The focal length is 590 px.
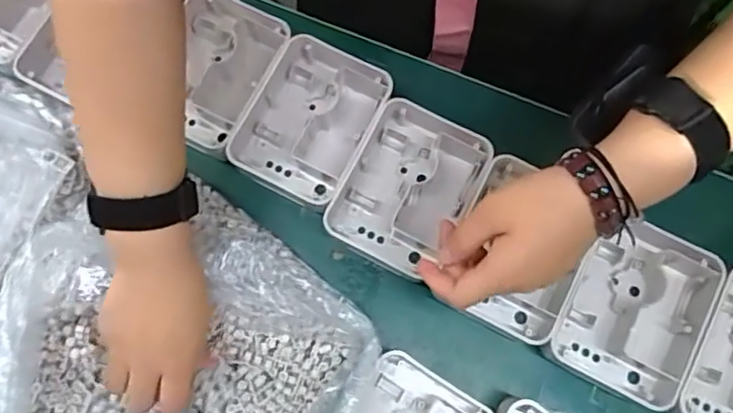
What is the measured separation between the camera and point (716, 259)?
0.450 meters

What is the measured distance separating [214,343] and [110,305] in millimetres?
90

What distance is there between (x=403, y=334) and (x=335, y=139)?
17.5cm

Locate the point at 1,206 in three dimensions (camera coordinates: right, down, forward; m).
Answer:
(-0.267, 0.000, 0.433)

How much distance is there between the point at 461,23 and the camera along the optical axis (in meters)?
0.486

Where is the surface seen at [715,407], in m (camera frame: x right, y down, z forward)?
(0.269, 0.155, 0.456)

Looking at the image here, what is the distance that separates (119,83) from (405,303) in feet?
0.922

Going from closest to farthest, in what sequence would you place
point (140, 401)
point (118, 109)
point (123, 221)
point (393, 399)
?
point (118, 109) < point (123, 221) < point (140, 401) < point (393, 399)

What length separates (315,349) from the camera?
45.7cm

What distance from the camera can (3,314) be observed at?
0.369 meters

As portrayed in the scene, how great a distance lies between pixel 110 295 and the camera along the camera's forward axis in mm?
387

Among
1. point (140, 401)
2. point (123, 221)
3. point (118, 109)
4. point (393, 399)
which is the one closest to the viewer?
point (118, 109)

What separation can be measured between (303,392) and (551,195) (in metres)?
0.244

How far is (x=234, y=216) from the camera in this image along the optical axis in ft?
1.572

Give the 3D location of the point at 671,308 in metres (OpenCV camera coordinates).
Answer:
(0.245, 0.082, 0.475)

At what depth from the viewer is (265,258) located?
429mm

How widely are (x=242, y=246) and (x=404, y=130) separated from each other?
0.177 metres

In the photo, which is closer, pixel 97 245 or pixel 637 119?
pixel 637 119

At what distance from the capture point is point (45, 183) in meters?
0.450

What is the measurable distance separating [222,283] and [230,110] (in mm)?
178

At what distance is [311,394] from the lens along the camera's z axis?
0.452 metres

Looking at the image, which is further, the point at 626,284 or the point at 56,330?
the point at 626,284

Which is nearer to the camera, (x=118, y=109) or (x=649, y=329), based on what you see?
(x=118, y=109)
